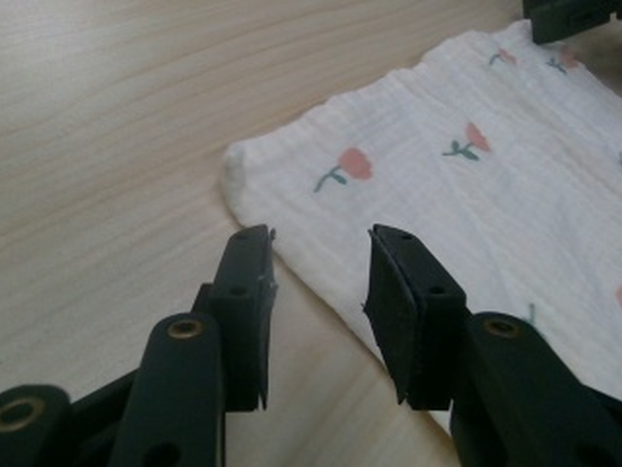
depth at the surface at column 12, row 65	6 inches
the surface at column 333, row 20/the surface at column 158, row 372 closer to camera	the surface at column 158, row 372
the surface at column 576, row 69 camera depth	12 inches
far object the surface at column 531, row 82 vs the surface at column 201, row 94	the surface at column 531, row 82
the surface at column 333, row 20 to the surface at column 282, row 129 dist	4 inches
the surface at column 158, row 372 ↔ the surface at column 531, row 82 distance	11 inches
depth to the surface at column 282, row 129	7 inches
